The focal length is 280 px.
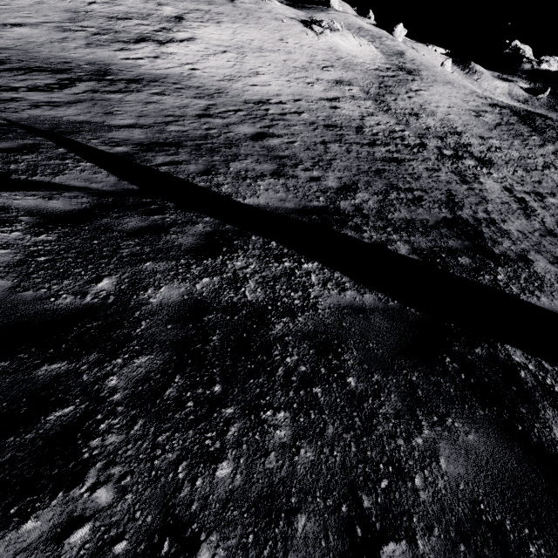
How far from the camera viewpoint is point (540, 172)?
57.7 ft

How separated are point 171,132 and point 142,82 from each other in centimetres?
748

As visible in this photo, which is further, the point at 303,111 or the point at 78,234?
the point at 303,111

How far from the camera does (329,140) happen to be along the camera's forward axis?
13.2 m

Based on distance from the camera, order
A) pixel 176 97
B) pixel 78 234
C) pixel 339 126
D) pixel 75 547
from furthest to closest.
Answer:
1. pixel 339 126
2. pixel 176 97
3. pixel 78 234
4. pixel 75 547

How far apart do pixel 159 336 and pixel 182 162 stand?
21.8ft

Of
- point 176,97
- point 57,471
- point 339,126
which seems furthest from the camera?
point 339,126

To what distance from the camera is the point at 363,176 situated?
32.6ft

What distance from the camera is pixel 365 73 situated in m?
29.0

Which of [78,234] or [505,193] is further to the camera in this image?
[505,193]

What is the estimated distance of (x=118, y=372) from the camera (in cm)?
201

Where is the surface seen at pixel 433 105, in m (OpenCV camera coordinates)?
(14.10, -15.77, 25.42)

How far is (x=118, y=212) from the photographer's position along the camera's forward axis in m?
4.68

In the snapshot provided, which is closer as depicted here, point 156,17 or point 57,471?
point 57,471

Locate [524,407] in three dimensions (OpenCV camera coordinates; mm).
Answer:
(2204, 1155, 2506)

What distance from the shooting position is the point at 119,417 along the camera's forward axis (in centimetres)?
172

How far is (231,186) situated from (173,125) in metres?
6.39

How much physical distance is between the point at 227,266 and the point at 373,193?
21.7 feet

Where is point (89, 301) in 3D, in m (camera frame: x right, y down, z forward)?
(-1.82, 0.21, 2.68)

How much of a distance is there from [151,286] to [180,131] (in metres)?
9.90

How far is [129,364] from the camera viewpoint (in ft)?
6.86

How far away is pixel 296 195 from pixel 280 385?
5993 mm

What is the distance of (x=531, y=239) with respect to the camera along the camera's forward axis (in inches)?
322
